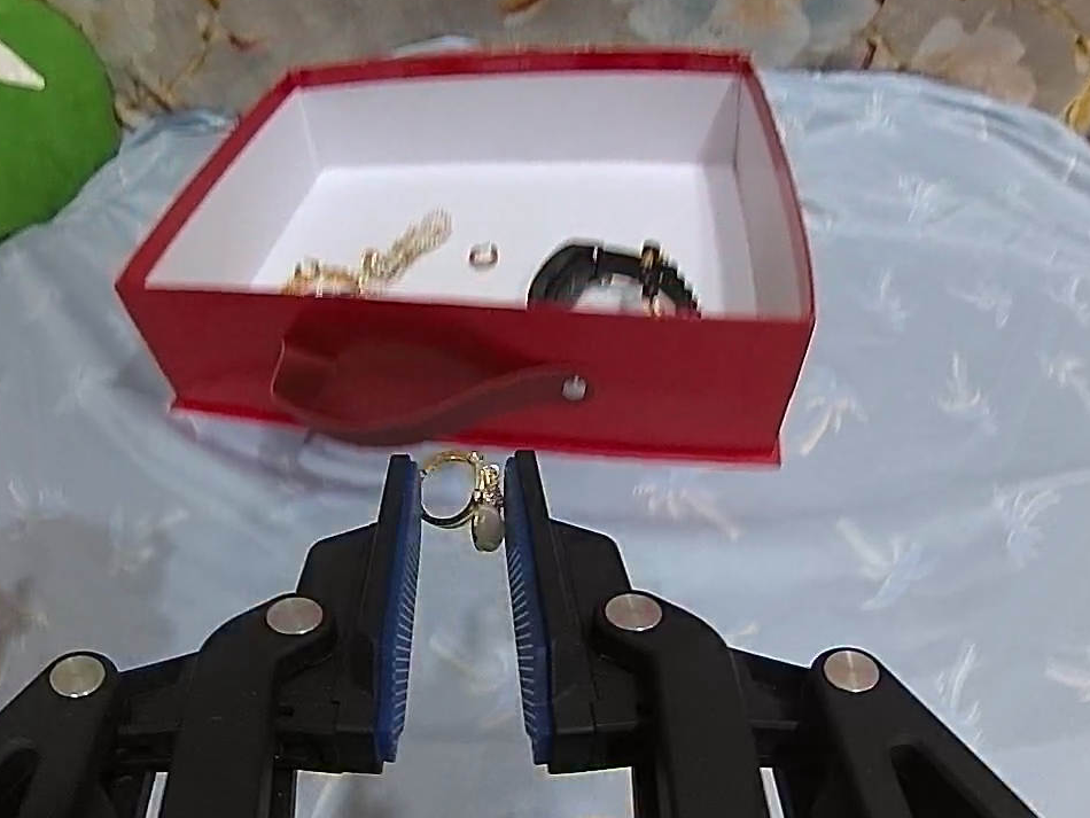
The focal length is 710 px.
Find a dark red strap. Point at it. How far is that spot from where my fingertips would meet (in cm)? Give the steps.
Where the fingertips would meet: pixel (471, 500), depth ≈ 12.9 cm
Dark red strap: pixel (392, 390), depth ≈ 32.4 cm
Forward = object depth − fingertip depth = 32.4 − 12.9 = 19.5 cm
Right of the fingertips ≈ -3.4 cm
Down from the fingertips ≈ 0.3 cm
Straight-line distance = √(forward² + right² + down²) = √(19.5² + (-3.4)² + 0.3²) = 19.8 cm
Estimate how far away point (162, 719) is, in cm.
6.3
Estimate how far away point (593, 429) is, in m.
0.320
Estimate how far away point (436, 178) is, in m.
0.514
